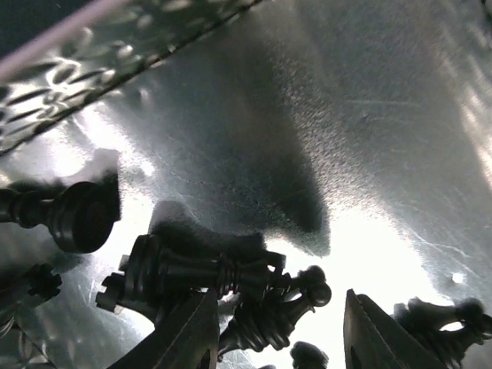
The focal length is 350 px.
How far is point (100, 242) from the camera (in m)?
0.098
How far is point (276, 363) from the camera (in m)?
0.123
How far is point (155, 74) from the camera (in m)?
0.095
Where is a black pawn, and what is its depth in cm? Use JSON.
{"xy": [256, 326], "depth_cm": 10.5}
